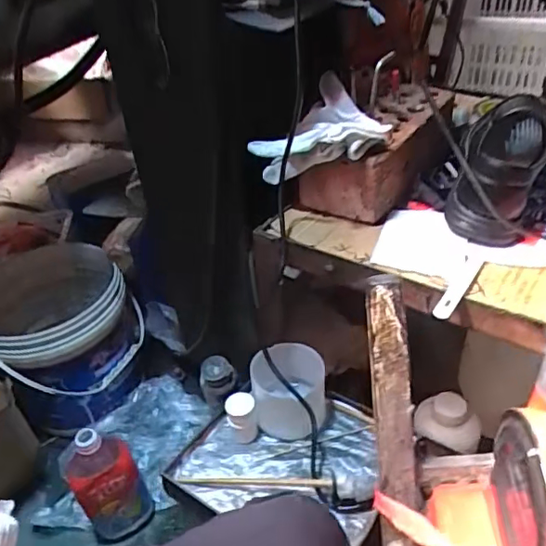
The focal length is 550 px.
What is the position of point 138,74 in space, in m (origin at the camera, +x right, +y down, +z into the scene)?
(-0.200, -0.296, 0.815)

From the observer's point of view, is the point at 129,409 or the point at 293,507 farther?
the point at 129,409

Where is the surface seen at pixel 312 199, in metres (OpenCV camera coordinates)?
(0.048, -0.090, 0.664)

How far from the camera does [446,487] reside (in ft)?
1.72

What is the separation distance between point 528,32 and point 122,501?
1544mm

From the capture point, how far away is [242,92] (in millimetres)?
713

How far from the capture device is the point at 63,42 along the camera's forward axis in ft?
3.00

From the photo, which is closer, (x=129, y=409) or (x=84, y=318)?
(x=84, y=318)

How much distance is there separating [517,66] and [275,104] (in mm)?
1203

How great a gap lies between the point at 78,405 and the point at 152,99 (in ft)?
1.81

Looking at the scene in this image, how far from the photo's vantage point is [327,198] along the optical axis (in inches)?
25.72

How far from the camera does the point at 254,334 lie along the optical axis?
1032mm

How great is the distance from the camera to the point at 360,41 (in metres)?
0.66

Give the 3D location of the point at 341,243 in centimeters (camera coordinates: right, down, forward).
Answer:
(7.6, -3.3, 60.7)

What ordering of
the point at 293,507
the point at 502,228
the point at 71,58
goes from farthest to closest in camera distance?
the point at 71,58, the point at 502,228, the point at 293,507

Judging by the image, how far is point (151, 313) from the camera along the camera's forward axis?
1.10 metres

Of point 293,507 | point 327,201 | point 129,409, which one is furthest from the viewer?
point 129,409

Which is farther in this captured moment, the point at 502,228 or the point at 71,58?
the point at 71,58

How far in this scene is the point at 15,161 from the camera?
2.22 metres

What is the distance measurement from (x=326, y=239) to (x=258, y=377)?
18.5cm

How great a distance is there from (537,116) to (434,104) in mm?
155

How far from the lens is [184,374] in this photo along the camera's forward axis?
109.0 centimetres

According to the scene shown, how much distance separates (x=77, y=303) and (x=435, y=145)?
773mm
